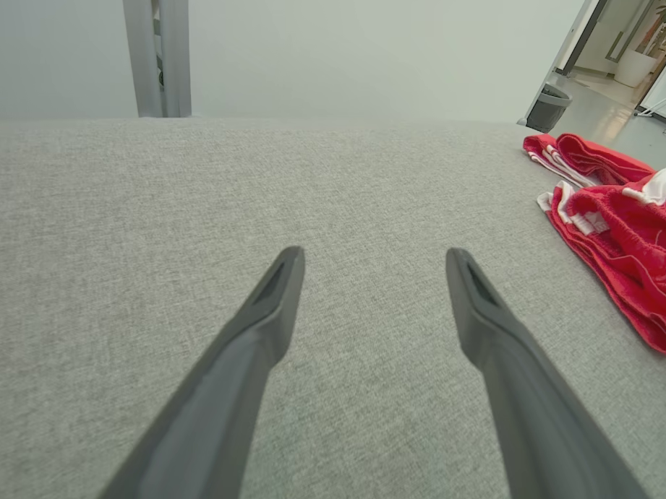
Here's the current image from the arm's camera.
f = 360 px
Please verify whether the lens is less than 10 centimeters from pixel (226, 221). (Y/N)
Answer: N
Need the closer of pixel (508, 334) and pixel (609, 279) to the camera.
Answer: pixel (508, 334)
Let me check the distance from pixel (508, 334) to pixel (371, 327). Report lengths in centimetres.
Answer: 9.7 centimeters
How far is pixel (288, 136) from me, looking through this camera, in centimetres?
Answer: 30.6 centimeters
Determine the distance from pixel (226, 221) to pixel (470, 63). Report lengths in centimetres.
Answer: 82.1 centimeters
Estimate depth: pixel (470, 63). Report lengths in centimetres.
Answer: 78.4 centimeters
Which one is closer to the lens, pixel (348, 452) or pixel (371, 327), in this image?
Answer: pixel (348, 452)
